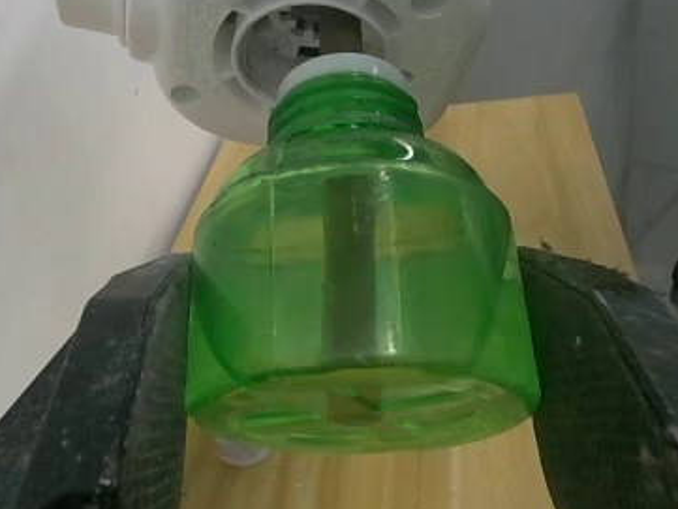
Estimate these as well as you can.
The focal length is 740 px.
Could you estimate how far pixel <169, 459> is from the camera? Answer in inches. 2.9
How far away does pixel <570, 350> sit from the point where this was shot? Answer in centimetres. 8.1
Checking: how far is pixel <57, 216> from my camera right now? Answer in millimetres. 393
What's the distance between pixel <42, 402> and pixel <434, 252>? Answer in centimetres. 4.4
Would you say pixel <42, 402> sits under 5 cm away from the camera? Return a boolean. false
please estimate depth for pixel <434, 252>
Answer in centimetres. 8.4
